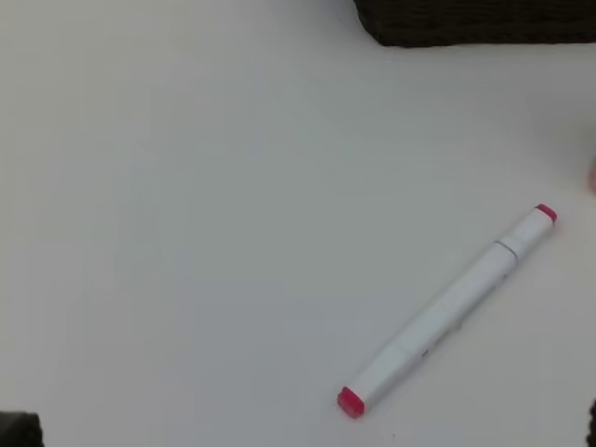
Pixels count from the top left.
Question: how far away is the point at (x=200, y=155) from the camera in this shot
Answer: About 49.2 cm.

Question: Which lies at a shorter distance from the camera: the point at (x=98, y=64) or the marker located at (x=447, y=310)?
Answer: The marker located at (x=447, y=310).

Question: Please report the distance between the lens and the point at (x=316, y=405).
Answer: About 40.1 cm.

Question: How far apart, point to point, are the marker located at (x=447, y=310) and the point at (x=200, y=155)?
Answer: About 17.1 cm.

